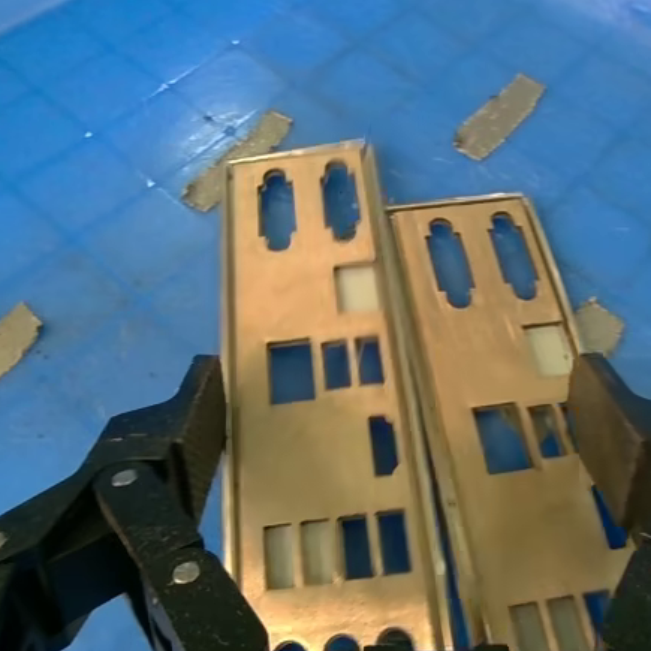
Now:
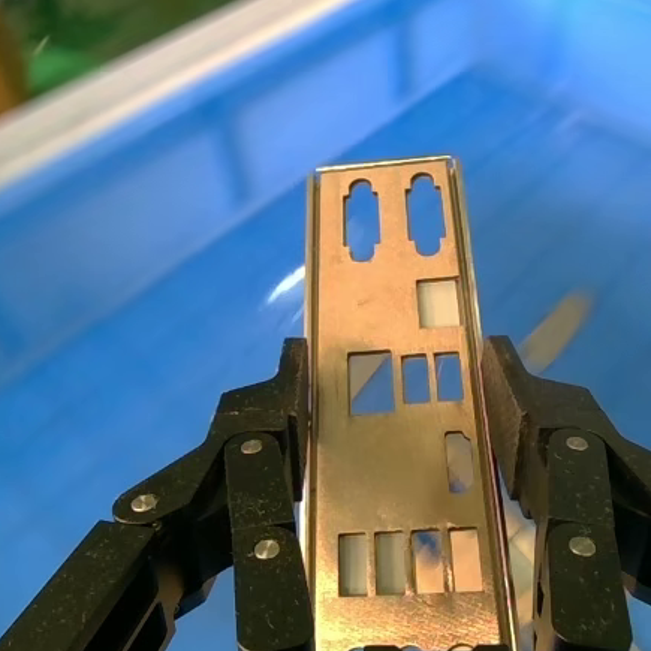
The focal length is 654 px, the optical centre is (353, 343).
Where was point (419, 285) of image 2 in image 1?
moved
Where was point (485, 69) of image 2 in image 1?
out of view
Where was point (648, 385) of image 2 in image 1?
[605, 186]
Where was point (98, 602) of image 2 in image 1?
on the gripper
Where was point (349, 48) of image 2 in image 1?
out of view
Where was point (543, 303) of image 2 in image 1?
[483, 95]
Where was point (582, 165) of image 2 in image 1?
out of view
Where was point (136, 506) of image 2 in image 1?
on the gripper
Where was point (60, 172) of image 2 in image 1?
out of view
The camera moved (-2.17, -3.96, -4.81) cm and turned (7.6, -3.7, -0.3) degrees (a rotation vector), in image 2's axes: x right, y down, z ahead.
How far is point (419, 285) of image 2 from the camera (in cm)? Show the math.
Match in image 1: it moved, so can't triangulate
Depth by eye ≈ 17.8 cm
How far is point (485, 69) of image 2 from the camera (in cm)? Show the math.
Match in image 1: out of view, so can't triangulate
Depth by eye ≈ 39.7 cm
